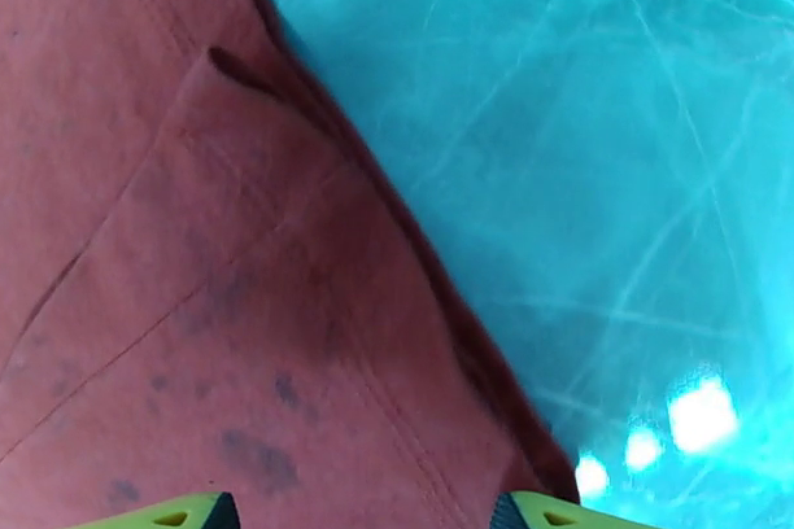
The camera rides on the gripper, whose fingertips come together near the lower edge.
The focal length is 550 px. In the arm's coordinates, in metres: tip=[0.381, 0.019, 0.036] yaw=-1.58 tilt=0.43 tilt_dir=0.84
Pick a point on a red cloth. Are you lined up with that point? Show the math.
Red cloth: pixel (131, 274)
Where the gripper would land: (414, 442)
Gap right in the image: about -0.074 m
Gap up in the image: about 0.033 m
Image right, in the arm's axes = (cos(yaw), sin(yaw)) = (cos(-1.58), sin(-1.58)) = (-0.009, -1.000)
Image up, in the arm's axes = (-sin(yaw), cos(yaw)) = (1.000, -0.009)
Move = gap right * image right + gap up * image up = -0.074 * (-0.009, -1.000) + 0.033 * (1.000, -0.009) = (0.034, 0.074) m
Goal = tip + move = (0.381, 0.019) + (0.034, 0.074) = (0.415, 0.093) m
Length of the move = sqrt(0.034^2 + 0.074^2) = 0.081 m
Lined up (within 0.02 m)? 0.081 >= 0.02, so no
